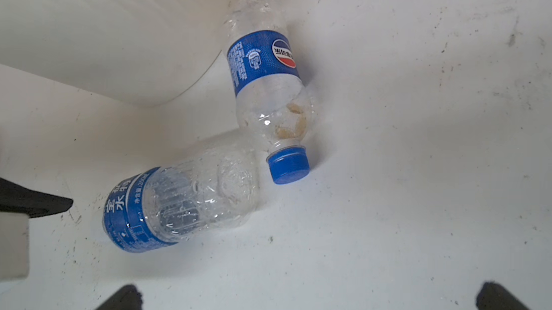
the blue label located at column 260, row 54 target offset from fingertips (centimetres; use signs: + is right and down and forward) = -3.9, -0.8, +19.8
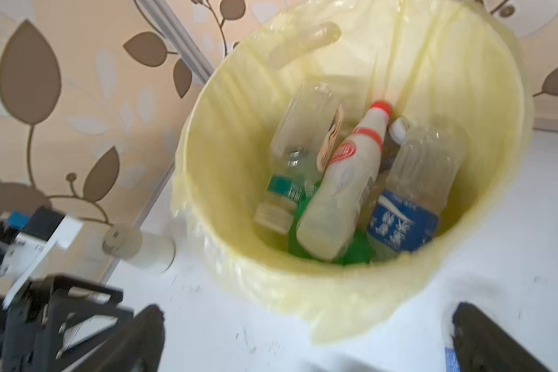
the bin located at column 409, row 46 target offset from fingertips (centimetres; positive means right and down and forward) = +10.4, -5.1, +25.5
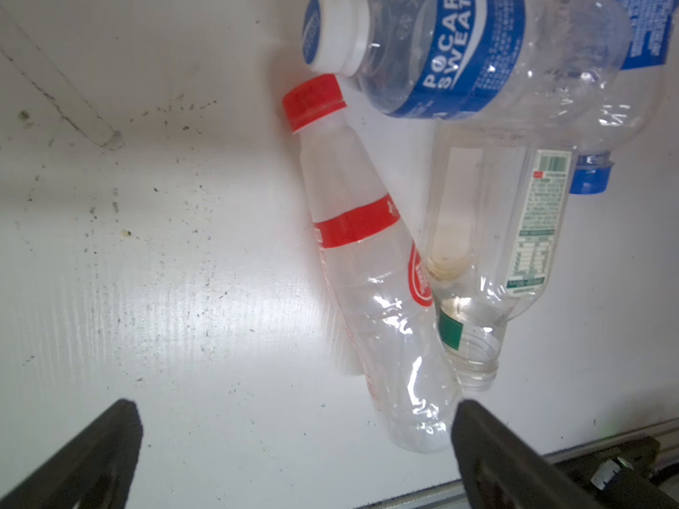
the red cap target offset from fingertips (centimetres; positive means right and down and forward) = +0.9, -7.3, +9.9
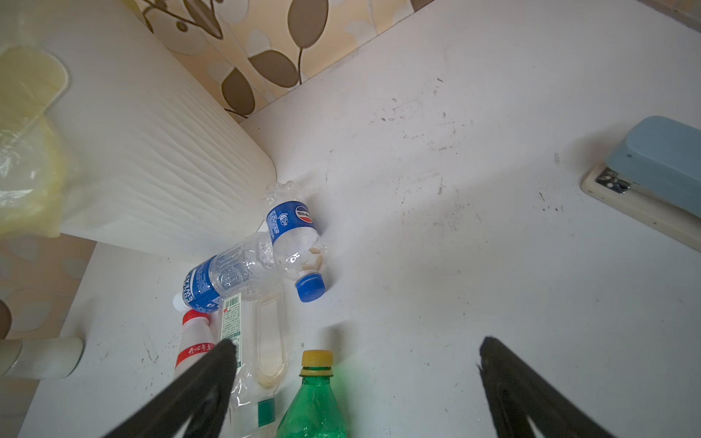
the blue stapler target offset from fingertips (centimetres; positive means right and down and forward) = +20.9, -2.9, +10.9
